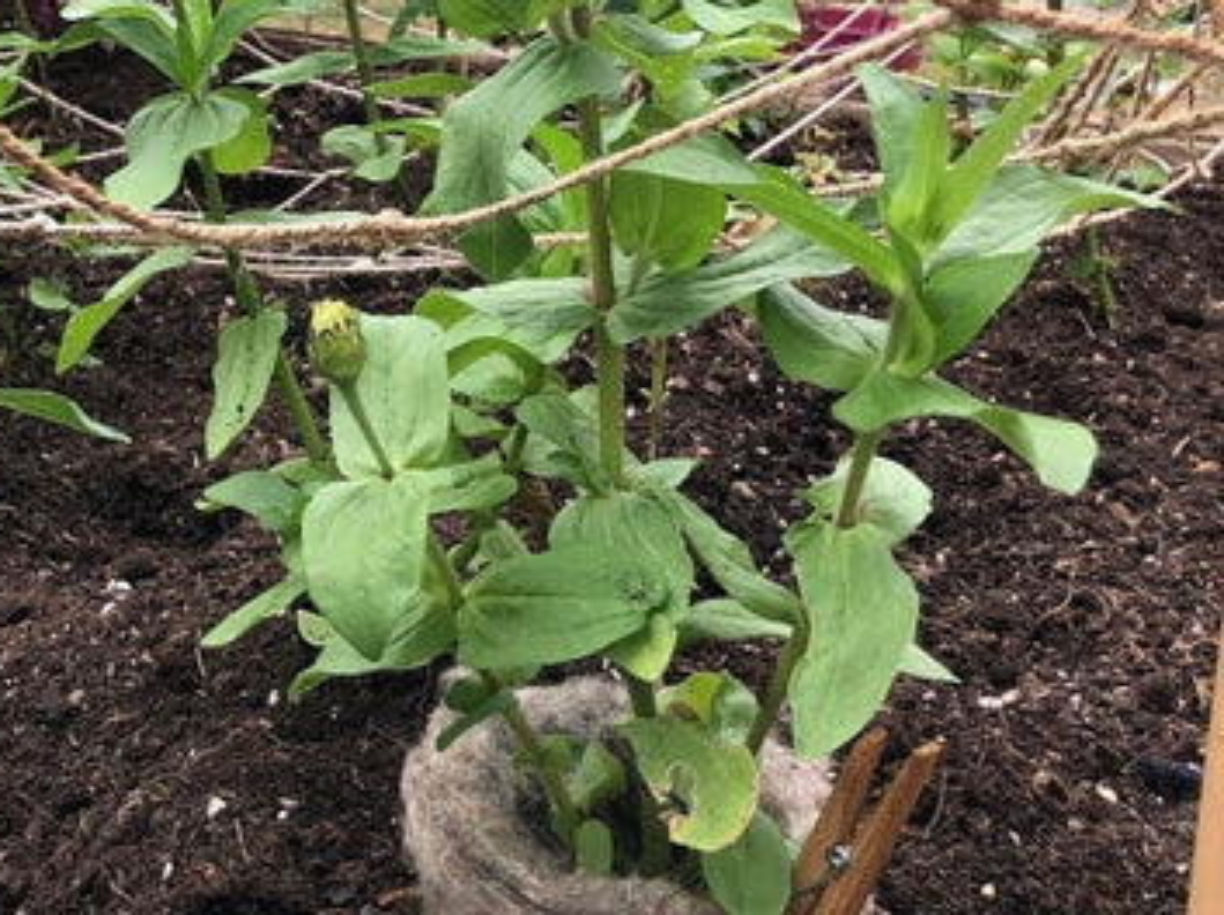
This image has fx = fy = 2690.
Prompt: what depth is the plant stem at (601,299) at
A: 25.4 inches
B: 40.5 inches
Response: A: 25.4 inches

